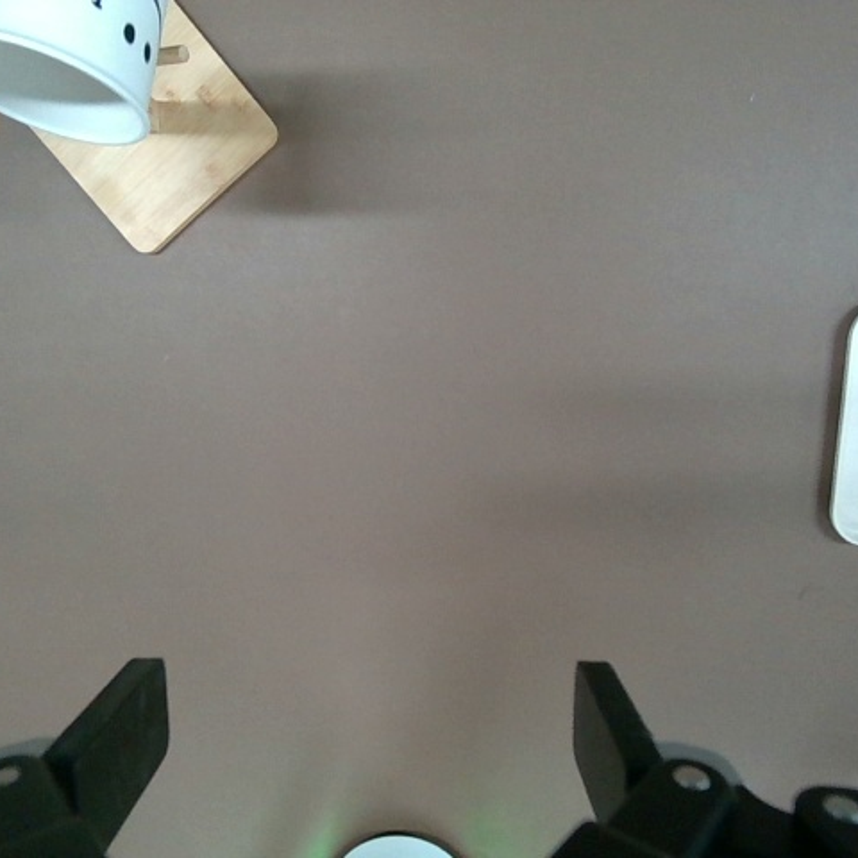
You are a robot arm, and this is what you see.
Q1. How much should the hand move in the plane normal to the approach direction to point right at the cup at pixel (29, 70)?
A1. Shift 186 millimetres left and 231 millimetres up.

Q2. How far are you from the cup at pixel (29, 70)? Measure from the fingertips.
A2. About 361 millimetres straight-line.

